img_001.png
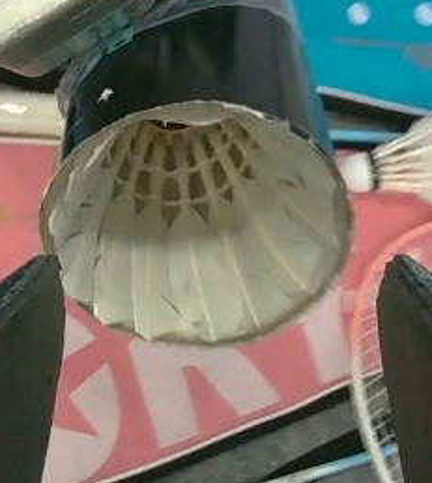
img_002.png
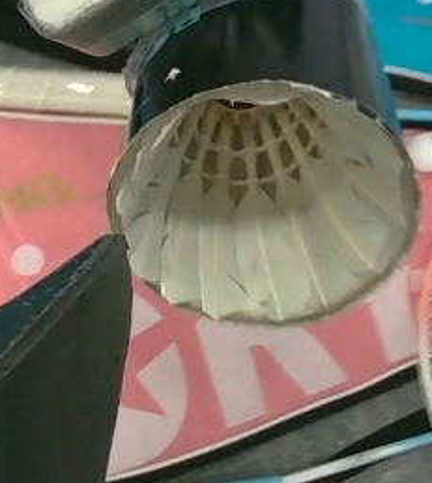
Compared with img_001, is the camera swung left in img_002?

Yes.

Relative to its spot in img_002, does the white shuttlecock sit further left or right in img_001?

Left.

